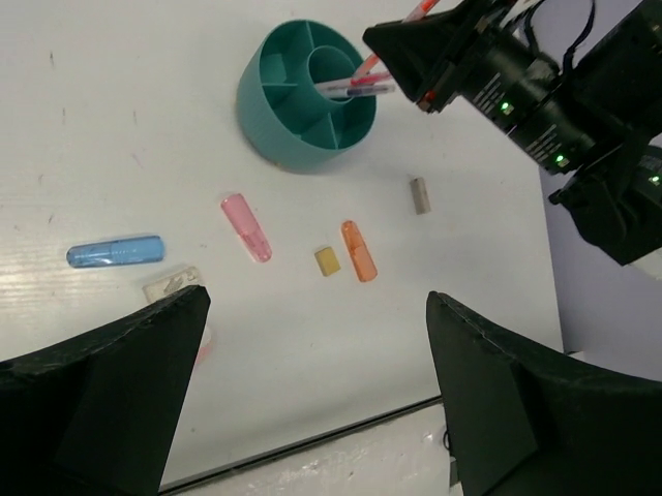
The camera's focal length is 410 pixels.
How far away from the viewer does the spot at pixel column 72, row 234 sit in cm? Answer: 38.7
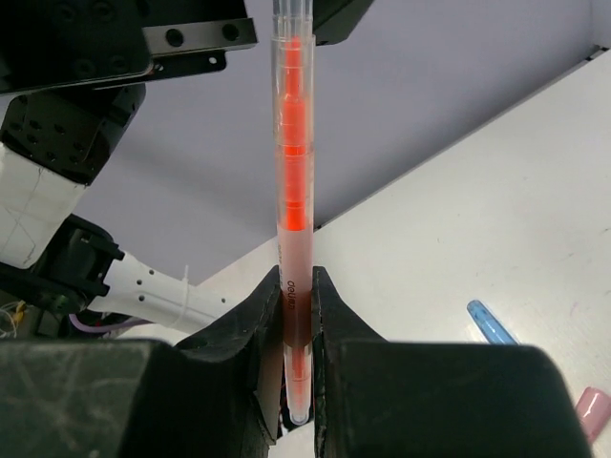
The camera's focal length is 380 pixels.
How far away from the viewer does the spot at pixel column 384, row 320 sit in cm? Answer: 58.8
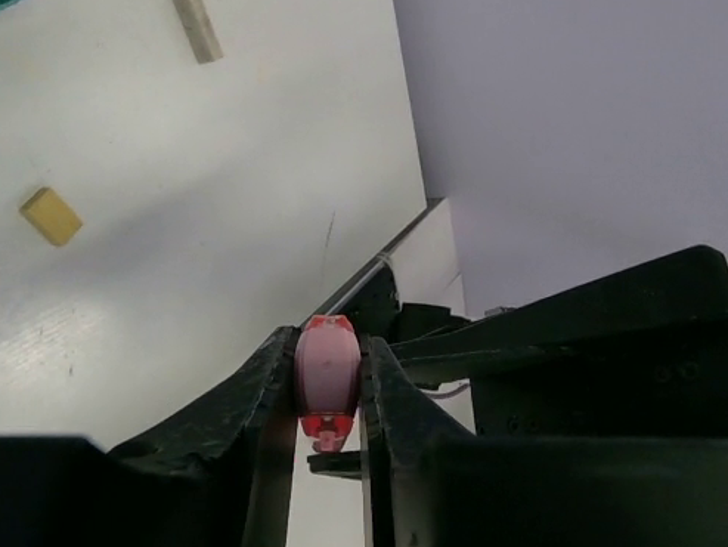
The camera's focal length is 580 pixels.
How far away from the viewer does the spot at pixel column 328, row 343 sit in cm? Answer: 12.7
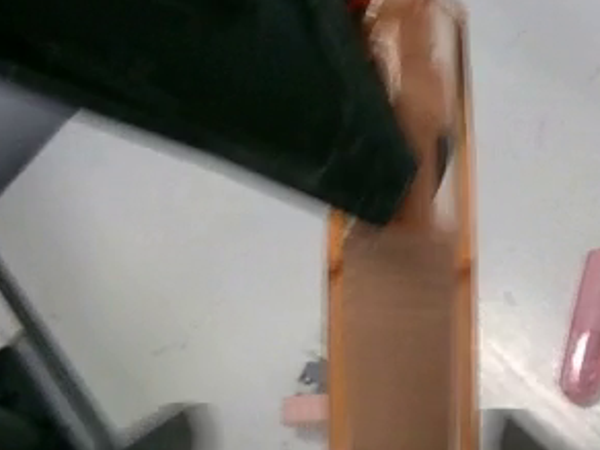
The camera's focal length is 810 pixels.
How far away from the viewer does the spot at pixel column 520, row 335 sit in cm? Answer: 44.0
